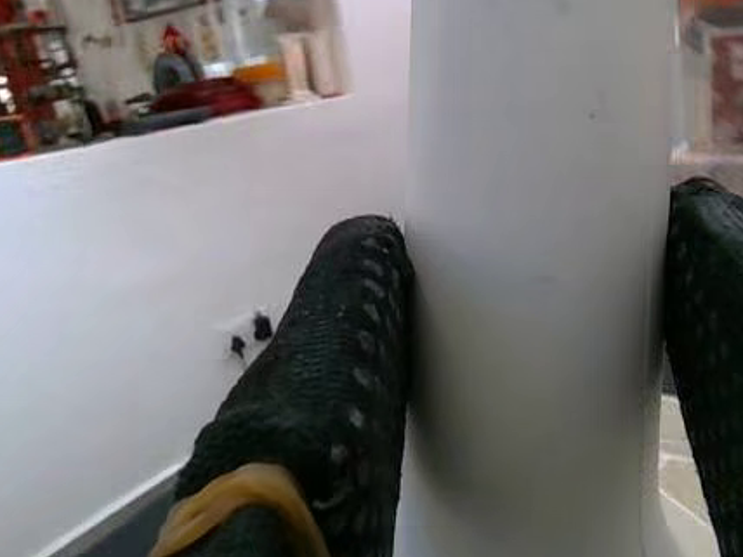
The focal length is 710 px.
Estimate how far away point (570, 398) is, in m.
0.082
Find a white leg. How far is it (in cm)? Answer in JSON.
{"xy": [542, 150], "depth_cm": 7.7}
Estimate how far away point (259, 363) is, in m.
0.065
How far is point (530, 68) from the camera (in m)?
0.075
